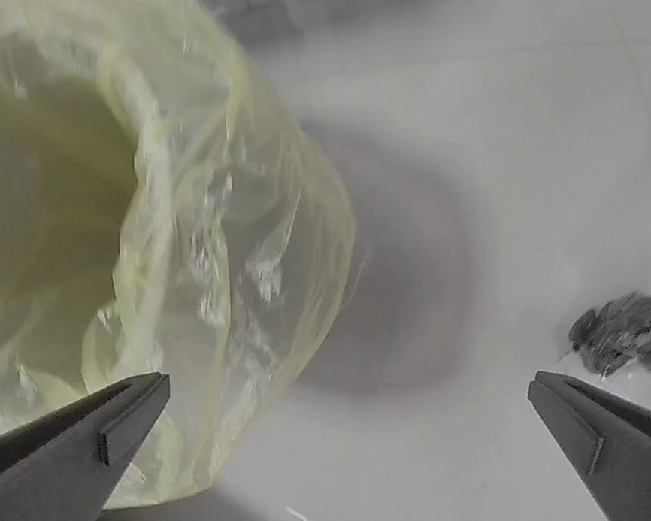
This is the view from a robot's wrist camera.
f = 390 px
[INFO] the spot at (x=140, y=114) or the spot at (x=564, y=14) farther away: spot at (x=564, y=14)
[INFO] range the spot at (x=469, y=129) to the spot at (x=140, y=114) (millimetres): 328
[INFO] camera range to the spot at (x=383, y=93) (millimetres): 376
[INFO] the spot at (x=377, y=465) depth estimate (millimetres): 381
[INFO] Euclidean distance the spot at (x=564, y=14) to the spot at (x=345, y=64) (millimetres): 270
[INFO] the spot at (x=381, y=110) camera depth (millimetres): 377
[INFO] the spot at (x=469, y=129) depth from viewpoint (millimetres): 364
